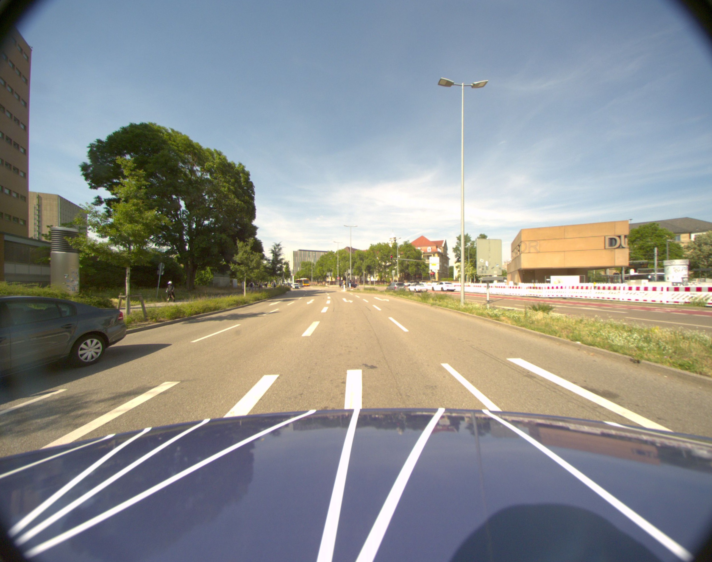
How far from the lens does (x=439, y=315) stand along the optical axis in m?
11.5

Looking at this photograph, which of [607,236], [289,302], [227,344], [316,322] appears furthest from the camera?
[607,236]

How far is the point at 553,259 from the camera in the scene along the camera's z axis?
28218 mm

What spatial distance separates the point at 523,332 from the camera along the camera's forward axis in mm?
7012

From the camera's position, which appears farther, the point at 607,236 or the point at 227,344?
the point at 607,236

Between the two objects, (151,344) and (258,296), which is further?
(258,296)

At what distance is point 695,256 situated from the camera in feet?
234

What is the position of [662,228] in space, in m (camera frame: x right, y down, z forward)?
(95.53, -17.35, 78.29)

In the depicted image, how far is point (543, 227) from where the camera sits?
2861 centimetres

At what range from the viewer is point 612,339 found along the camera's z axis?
245 inches

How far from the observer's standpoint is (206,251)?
27689 mm

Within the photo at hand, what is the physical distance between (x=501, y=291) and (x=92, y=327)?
1423 inches

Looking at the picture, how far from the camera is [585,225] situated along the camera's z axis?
2695cm

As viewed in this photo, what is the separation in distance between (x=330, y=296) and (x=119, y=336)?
76.1 ft

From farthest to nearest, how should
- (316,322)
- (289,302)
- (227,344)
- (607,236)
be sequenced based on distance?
(607,236), (289,302), (316,322), (227,344)

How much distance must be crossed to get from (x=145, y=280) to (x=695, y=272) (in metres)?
136

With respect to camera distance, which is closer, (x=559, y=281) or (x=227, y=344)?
(x=227, y=344)

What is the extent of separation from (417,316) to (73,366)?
10.6m

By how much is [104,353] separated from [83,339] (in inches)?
24.8

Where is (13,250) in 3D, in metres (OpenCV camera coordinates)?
(-25.15, -2.42, 18.27)

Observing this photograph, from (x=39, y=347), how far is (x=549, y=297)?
1128 inches

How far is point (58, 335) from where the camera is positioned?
4.49m

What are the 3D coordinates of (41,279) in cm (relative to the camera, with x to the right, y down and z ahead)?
(-2659, -40, 2107)
